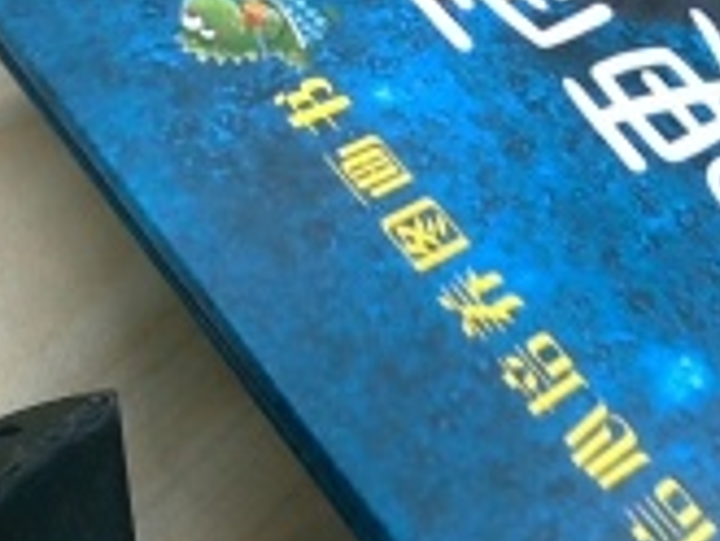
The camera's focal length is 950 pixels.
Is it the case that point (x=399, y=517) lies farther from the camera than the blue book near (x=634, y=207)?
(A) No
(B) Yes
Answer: A
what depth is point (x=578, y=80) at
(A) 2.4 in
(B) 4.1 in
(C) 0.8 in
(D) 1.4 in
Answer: B
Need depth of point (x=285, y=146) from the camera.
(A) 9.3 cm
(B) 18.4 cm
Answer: A
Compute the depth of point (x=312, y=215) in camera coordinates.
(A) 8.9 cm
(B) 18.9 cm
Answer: A
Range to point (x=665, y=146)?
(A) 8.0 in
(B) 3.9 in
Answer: B
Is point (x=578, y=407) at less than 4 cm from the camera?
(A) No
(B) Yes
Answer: A
